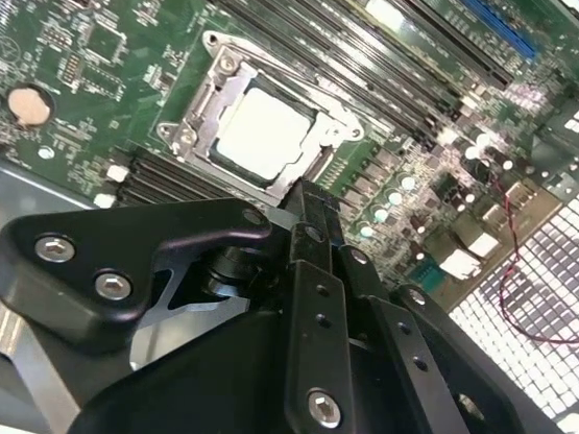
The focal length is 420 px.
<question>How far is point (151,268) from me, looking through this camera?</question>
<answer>8.0 cm</answer>
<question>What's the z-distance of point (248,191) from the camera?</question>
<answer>25.9 cm</answer>
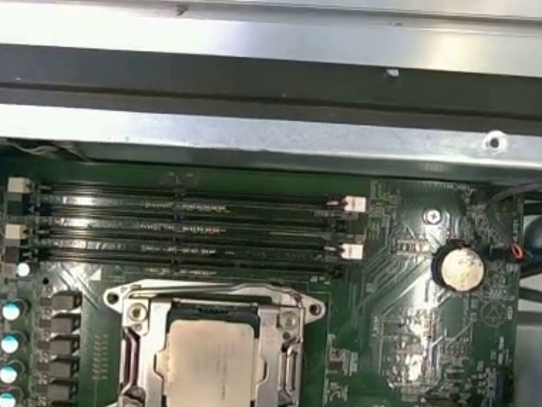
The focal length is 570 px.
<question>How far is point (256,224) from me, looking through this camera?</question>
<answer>26.4 cm</answer>
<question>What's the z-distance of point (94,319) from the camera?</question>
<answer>25.9 cm</answer>
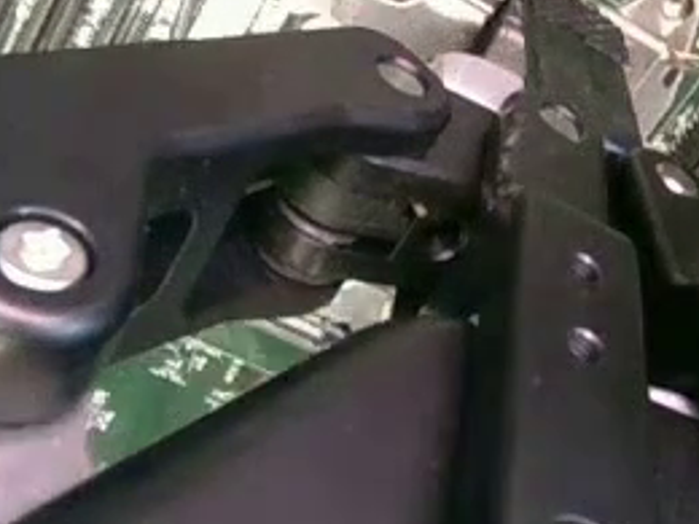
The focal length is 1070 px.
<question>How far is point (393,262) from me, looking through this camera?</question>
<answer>11.8 cm</answer>
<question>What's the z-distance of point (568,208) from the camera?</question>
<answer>10.2 cm</answer>
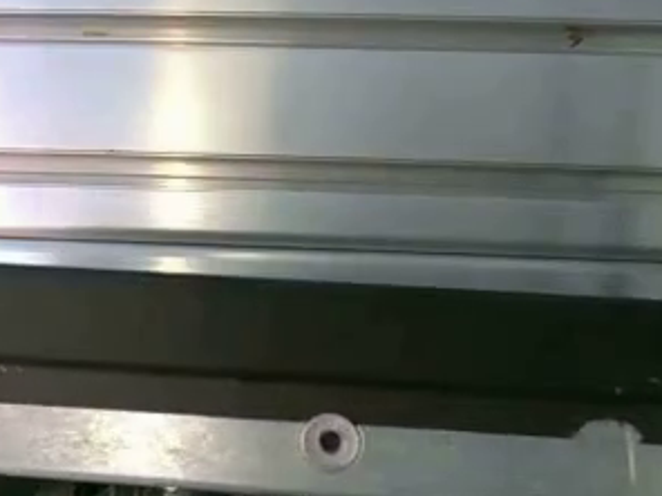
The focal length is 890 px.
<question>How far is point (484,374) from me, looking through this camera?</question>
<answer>7.3 cm</answer>
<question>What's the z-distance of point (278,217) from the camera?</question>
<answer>25.6 cm</answer>
